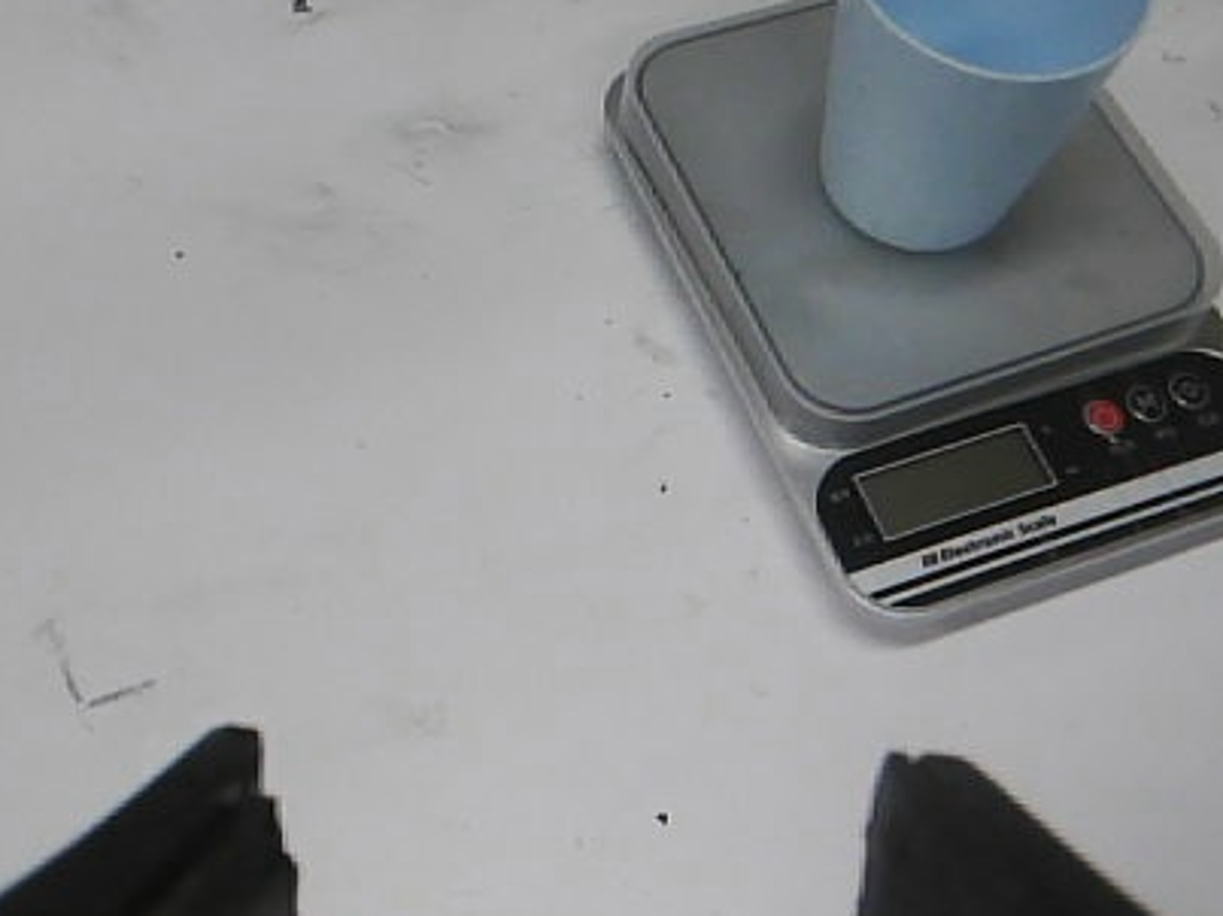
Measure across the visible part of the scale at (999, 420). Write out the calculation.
Actual span ≈ 14.7 cm
Edge pixels: (741, 386), (1164, 174)
Apparent span = sqrt((1164 - 741)^2 + (386 - 174)^2) = 473 px
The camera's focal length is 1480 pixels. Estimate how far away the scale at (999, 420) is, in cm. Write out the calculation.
Depth = focal length * actual span / apparent span = 1480 * 14.7 / 473 = 46.0 cm
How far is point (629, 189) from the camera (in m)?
0.479
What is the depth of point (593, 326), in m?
0.452
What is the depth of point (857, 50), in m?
0.372
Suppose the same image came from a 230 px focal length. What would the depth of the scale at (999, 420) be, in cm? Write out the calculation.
Depth = focal length * actual span / apparent span = 230 * 14.7 / 473 = 7.1 cm
